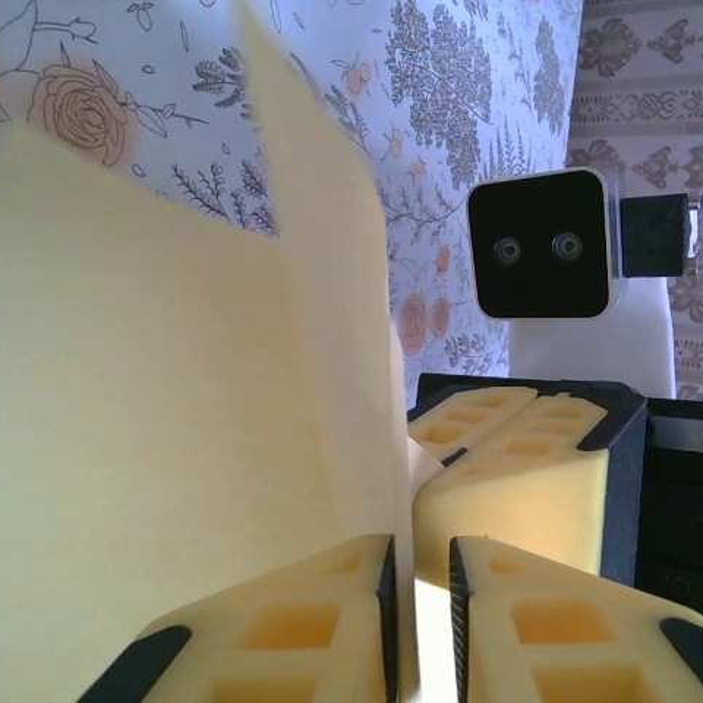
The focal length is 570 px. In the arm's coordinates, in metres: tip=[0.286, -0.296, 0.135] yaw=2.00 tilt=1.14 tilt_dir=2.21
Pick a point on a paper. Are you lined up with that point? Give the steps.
Paper: at (172, 421)
Spot straight below the gripper: (26, 450)
Offset right in the image: about 0.038 m
Offset up in the image: about -0.005 m (as if seen from straight overhead; perspective puts the point's pixel above the landing spot)
Image right, in the arm's axes = (cos(yaw), sin(yaw)) = (cos(2.00), sin(2.00)) = (-0.416, 0.909)
Image up, in the arm's axes = (-sin(yaw), cos(yaw)) = (-0.909, -0.416)
Move = offset right * image right + offset up * image up = 0.038 * (-0.416, 0.909) + (-0.005) * (-0.909, -0.416) = (-0.011, 0.037) m
Goal = tip + move = (0.286, -0.296) + (-0.011, 0.037) = (0.275, -0.259) m
Distance to move = sqrt((-0.011)^2 + 0.037^2) = 0.039 m
Lined up (within 0.02 m)? 0.039 >= 0.02, so no
